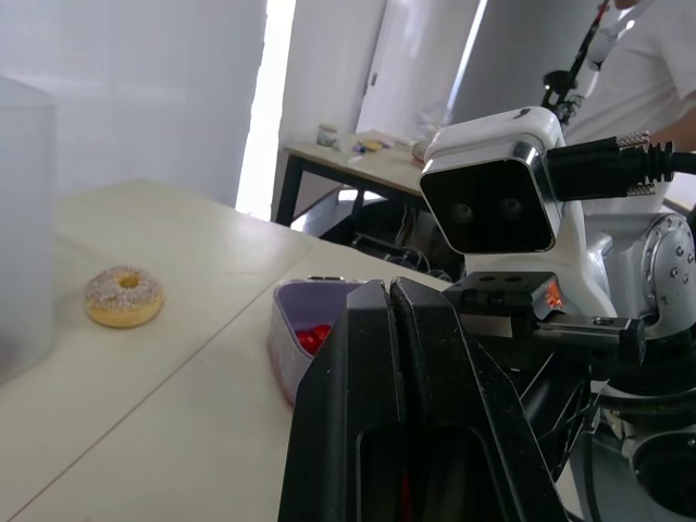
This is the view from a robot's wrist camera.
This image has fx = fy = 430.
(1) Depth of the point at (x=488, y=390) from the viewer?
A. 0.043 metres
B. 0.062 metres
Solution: B
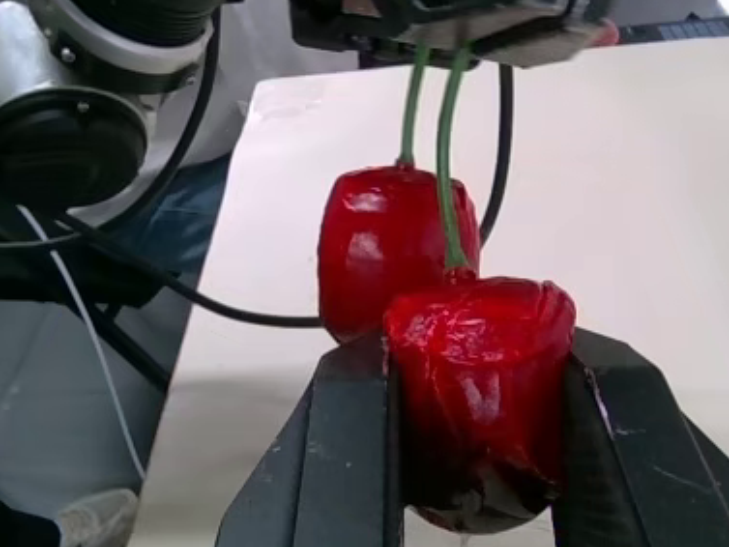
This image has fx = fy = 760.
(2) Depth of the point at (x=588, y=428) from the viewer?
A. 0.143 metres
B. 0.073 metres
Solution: B
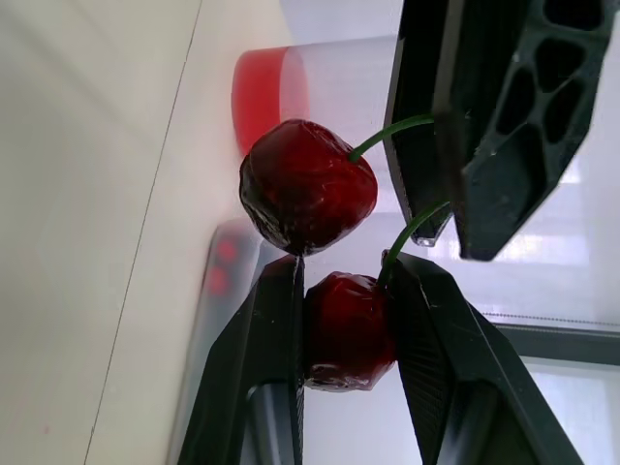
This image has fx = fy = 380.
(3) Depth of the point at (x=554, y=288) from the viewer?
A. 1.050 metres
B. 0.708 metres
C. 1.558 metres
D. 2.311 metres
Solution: B
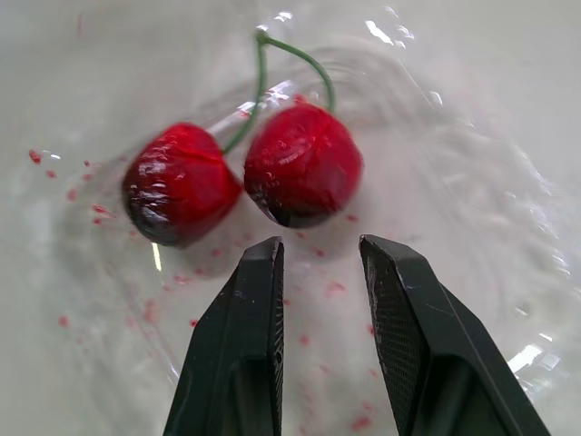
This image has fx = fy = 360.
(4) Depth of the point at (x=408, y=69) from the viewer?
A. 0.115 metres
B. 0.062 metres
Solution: A
